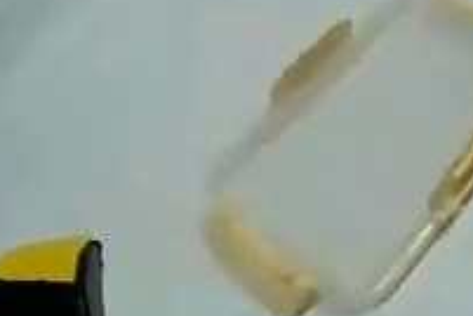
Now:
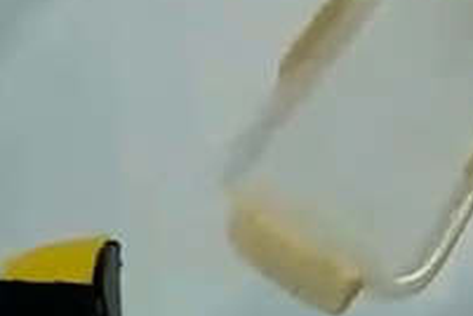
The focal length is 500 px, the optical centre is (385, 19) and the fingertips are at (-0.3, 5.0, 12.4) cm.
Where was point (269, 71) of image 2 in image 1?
[263, 93]
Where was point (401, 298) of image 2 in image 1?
[355, 315]
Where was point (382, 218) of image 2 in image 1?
[347, 238]
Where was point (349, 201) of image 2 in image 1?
[318, 220]
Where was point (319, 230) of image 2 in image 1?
[285, 242]
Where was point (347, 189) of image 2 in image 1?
[318, 209]
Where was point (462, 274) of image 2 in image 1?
[418, 300]
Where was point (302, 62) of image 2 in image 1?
[294, 88]
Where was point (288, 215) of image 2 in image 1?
[259, 225]
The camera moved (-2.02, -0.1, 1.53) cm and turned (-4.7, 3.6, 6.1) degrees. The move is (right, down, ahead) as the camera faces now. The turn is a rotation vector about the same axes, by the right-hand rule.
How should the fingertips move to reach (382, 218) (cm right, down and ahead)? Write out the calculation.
Same point in image 1: (347, 238)
Lens distortion: large, but it mostly cancels out here
With the camera's turn undone = (347, 238) rotated by (4.7, -3.6, -6.1) degrees = (338, 196)
Parallax in x = 338 - 382 = -44 px
Pixels from centre = 338 - 385 = -47 px
Depth = (focal length * move right - pixels from centre * move ahead) / parallax = (500 * (-2.02) - (-47) * 1.53) / (-44) = (-1010 - (-71.91)) / (-44) = -938.09 / (-44) = 21.3 cm
Right of the camera: about -0.1 cm
Down from the camera: about 8.9 cm
From the fingertips = (right, down, depth) - fingertips = (-0.1, 8.9, 21.3) - (-0.3, 5.0, 12.4) = (0.2, 3.9, 8.9) cm
Between the fingers? no
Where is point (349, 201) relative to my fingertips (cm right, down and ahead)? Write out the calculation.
Same point in image 1: (318, 220)
Lens distortion: large, but it mostly cancels out here
With the camera's turn undone = (318, 220) rotated by (4.7, -3.6, -6.1) degrees = (307, 183)
Parallax in x = 307 - 349 = -42 px
Pixels from centre = 307 - 385 = -78 px
Depth = (focal length * move right - pixels from centre * move ahead) / parallax = (500 * (-2.02) - (-78) * 1.53) / (-42) = (-1010 - (-119.34)) / (-42) = -890.66 / (-42) = 21.2 cm
Right of the camera: about -1.6 cm
Down from the camera: about 8.1 cm
From the fingertips = (right, down, depth) - fingertips = (-1.6, 8.1, 21.2) - (-0.3, 5.0, 12.4) = (-1.3, 3.1, 8.8) cm
Between the fingers? no
